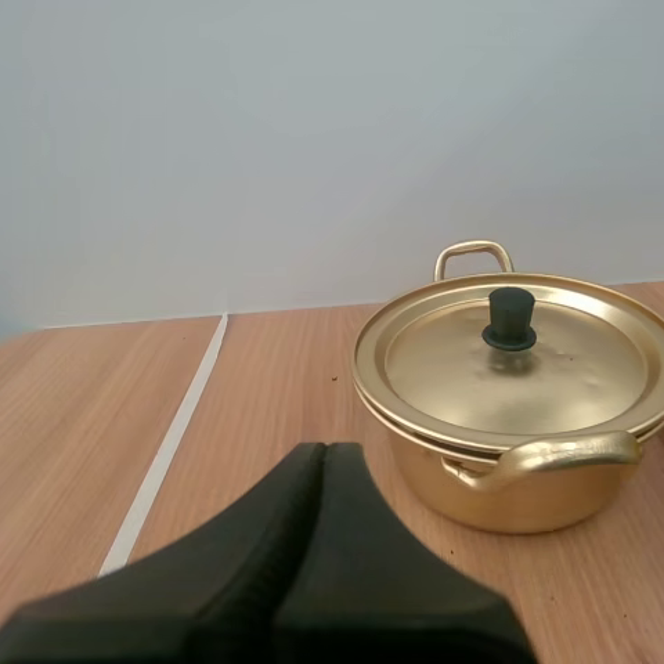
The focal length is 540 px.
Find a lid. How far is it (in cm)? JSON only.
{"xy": [523, 353], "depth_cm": 26.9}
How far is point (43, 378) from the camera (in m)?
0.43
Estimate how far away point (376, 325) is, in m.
0.32
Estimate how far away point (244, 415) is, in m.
0.37
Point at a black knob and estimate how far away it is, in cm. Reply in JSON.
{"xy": [508, 318], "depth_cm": 26.8}
